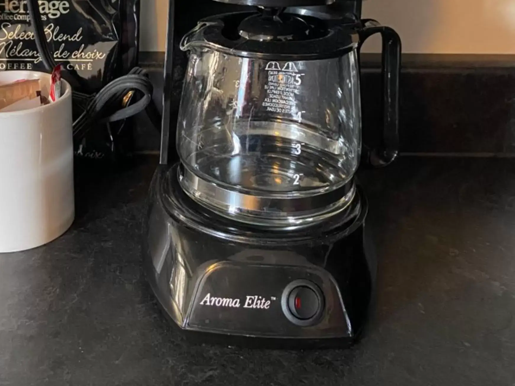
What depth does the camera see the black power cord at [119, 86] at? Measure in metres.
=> That's 0.675 metres.
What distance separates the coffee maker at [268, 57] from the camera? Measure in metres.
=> The depth is 0.555 metres.
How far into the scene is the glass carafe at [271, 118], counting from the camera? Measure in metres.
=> I'd say 0.672 metres.
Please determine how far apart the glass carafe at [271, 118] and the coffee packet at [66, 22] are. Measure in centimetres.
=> 16.0 centimetres or so.
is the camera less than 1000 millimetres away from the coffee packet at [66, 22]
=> Yep
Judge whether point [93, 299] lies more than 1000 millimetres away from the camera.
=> Nope
